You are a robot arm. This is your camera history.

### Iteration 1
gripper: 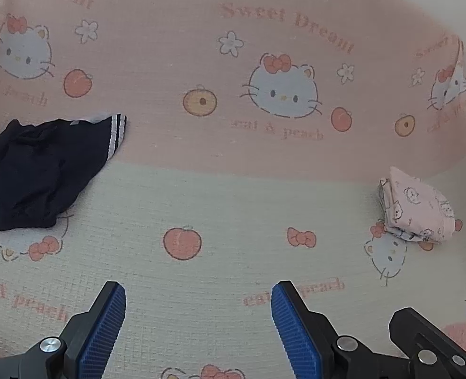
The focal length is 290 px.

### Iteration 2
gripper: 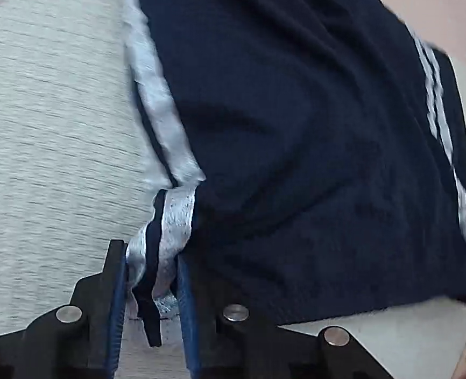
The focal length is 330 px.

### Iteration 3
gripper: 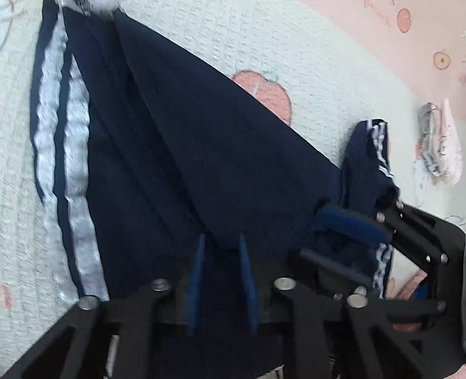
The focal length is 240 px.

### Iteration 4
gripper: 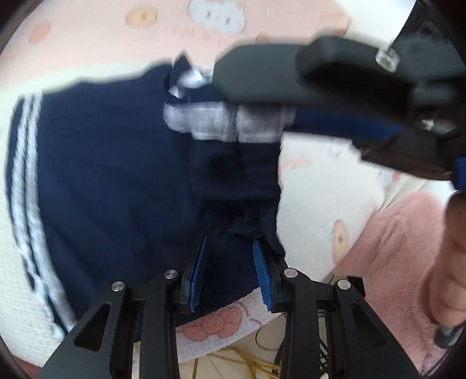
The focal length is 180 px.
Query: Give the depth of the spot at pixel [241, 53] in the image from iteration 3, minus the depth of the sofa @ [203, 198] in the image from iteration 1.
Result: -0.296 m
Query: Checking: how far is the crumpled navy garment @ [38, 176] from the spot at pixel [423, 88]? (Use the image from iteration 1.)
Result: 0.914 m
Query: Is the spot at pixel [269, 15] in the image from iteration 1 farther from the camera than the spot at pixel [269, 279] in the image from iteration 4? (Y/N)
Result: Y
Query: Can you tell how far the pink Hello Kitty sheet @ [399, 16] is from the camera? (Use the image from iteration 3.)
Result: 0.303 m
